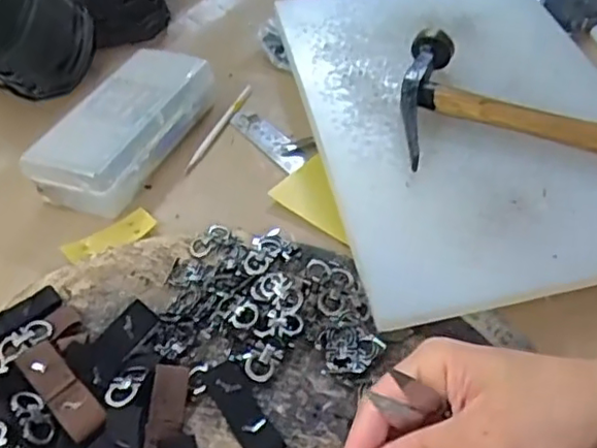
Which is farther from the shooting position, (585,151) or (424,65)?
(424,65)

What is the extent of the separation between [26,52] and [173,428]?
1.190 feet

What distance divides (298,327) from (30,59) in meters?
0.35

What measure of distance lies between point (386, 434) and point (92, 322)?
21.9 centimetres

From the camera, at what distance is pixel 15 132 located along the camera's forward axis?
0.59 m

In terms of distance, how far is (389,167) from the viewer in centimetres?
46.8

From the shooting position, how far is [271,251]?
0.44m

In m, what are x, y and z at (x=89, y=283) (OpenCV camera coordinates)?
(-0.136, 0.038, 0.445)

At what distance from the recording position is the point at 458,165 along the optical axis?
45.8cm

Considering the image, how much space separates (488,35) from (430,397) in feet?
1.36

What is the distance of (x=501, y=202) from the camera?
1.430 ft

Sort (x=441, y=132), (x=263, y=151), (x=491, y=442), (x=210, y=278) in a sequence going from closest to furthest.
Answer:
1. (x=491, y=442)
2. (x=210, y=278)
3. (x=441, y=132)
4. (x=263, y=151)

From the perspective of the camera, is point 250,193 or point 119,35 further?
point 119,35

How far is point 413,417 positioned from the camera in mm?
291

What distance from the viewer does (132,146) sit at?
508mm

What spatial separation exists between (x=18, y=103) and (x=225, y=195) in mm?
251

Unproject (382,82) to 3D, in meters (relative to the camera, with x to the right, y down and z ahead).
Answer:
(0.070, -0.119, 0.533)

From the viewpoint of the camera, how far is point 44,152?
49.3 centimetres

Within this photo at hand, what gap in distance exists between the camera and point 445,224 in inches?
16.87

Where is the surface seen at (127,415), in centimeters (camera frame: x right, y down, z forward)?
(-8.5, 9.5, 34.1)

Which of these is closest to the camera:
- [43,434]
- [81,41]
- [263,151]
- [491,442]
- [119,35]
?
[491,442]

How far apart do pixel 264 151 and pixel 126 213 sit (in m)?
0.12
